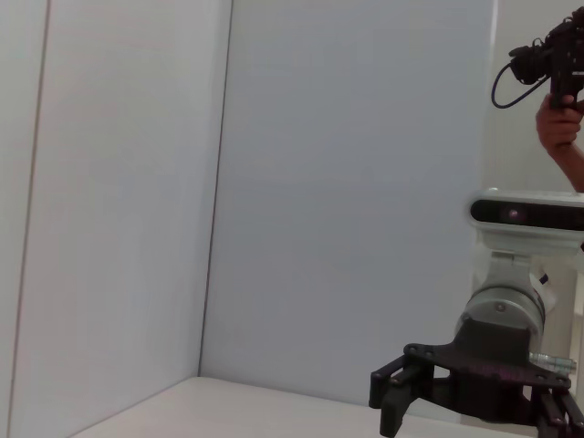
Pixel (341,78) appears at a camera distance of 83.2 cm.
The distance from the camera to pixel (169,181) is 74.8 cm.
Of pixel (447,227) and pixel (115,67), the one sitting further away is pixel (447,227).
